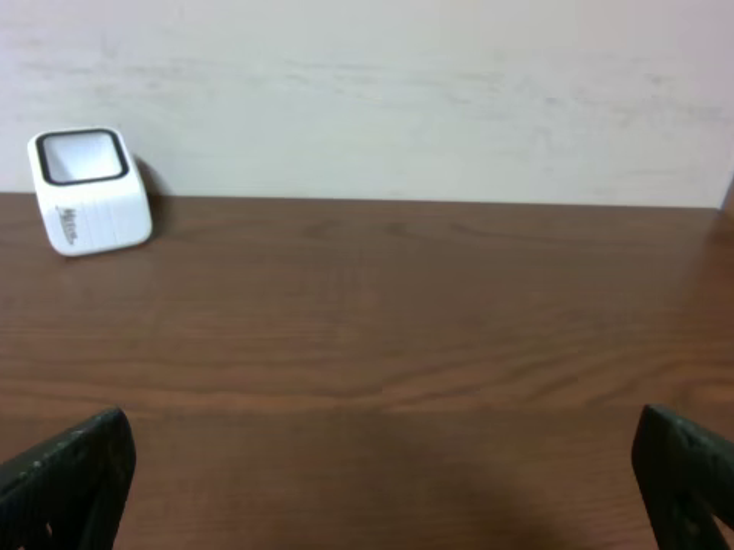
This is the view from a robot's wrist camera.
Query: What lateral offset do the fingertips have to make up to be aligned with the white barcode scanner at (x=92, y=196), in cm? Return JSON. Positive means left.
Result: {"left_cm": 25.8}
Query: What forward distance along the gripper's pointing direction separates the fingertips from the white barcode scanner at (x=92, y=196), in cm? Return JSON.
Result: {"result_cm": 35.7}
